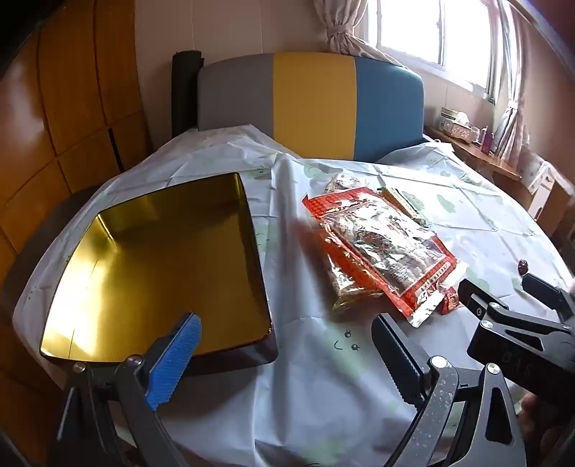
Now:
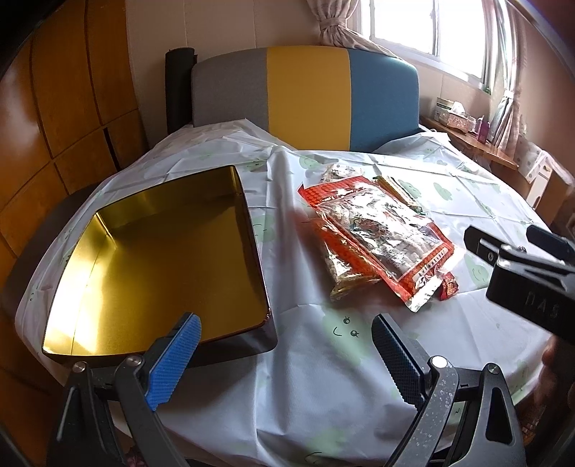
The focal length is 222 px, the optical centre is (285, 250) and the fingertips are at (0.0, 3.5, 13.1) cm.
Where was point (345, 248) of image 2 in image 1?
[348, 261]
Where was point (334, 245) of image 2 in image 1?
[337, 258]
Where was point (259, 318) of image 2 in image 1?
[260, 332]
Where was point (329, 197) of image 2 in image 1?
[333, 208]
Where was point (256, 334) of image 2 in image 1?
[256, 347]
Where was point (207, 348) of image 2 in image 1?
[207, 360]
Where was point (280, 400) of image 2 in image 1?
[279, 412]
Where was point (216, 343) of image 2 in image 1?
[217, 356]
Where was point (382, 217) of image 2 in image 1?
[386, 230]
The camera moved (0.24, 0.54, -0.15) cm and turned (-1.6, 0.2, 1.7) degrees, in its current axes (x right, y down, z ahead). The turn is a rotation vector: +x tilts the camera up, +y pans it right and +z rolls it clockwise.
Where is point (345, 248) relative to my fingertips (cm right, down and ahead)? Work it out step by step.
Same point in image 1: (348, 261)
Lens distortion: small
With the camera's turn undone = (348, 261) rotated by (1.6, -0.2, -1.7) degrees = (347, 253)
Disparity in y = 253 − 248 = 5 px, too small to triangulate
Depth by eye ≈ 22.2 cm
Right of the camera ≈ 6.2 cm
Down from the camera ≈ -0.2 cm
Offset = (right, down, depth) − fingertips = (6.2, -0.2, 22.2) − (0.0, 3.5, 13.1) = (6.2, -3.7, 9.1) cm
Would the fingertips close on that exact spot? no
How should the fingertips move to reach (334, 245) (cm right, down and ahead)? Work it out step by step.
Same point in image 1: (337, 258)
Lens distortion: small
With the camera's turn undone = (337, 258) rotated by (1.6, -0.2, -1.7) degrees = (336, 250)
Disparity in y = 250 − 245 = 5 px, too small to triangulate
Depth by eye ≈ 23.0 cm
Right of the camera = (x − centre x) × depth / focal length = (334 − 285) × 23.0 / 222 = 5.1 cm
Down from the camera = (y − centre y) × depth / focal length = (245 − 250) × 23.0 / 222 = -0.5 cm
Offset = (right, down, depth) − fingertips = (5.1, -0.5, 23.0) − (0.0, 3.5, 13.1) = (5.1, -4.0, 9.9) cm
Would the fingertips close on that exact spot? no
